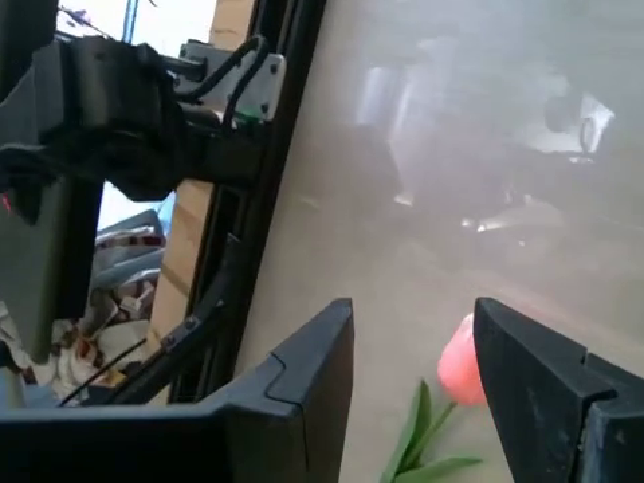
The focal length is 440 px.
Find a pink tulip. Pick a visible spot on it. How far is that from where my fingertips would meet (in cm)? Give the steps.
Where the fingertips would meet: pixel (424, 315), depth ≈ 10.9 cm
Pink tulip: pixel (458, 362), depth ≈ 21.4 cm
Ahead = object depth - fingertip depth = 21.4 - 10.9 = 10.5 cm
Right of the fingertips ≈ 2.7 cm
Down from the fingertips ≈ 4.1 cm
Total distance = √(ahead² + right² + down²) = √(10.5² + 2.7² + 4.1²) = 11.6 cm
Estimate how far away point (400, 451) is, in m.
0.257
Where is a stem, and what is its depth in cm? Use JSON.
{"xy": [413, 456], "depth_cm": 25.4}
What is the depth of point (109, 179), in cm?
28.0
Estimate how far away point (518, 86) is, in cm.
22.7
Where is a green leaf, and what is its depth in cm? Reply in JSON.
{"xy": [416, 424], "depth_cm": 25.1}
